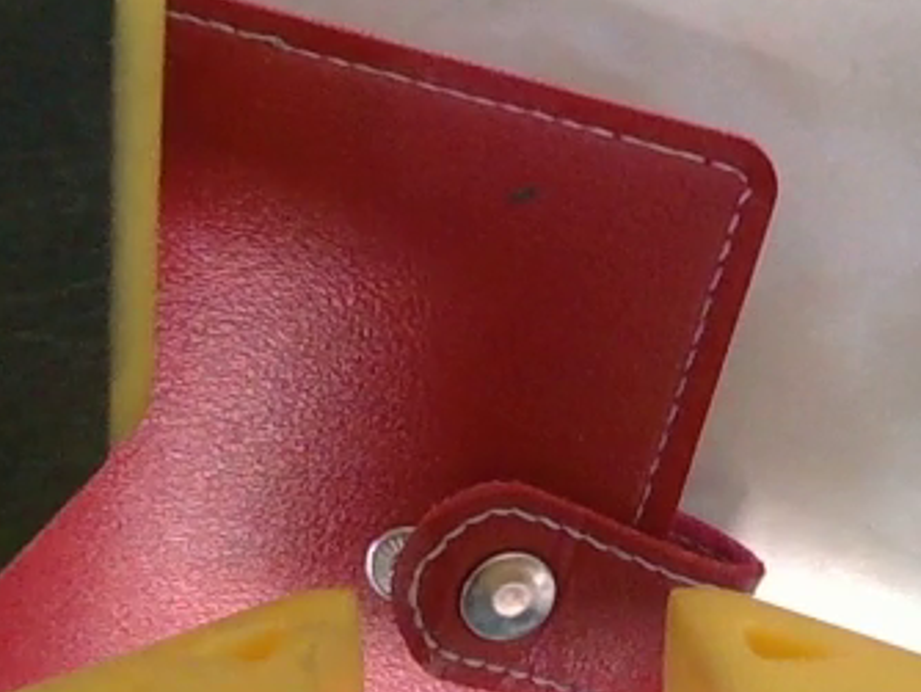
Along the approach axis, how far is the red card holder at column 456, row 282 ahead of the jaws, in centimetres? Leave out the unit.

2.9

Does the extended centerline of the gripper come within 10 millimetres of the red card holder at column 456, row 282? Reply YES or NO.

NO

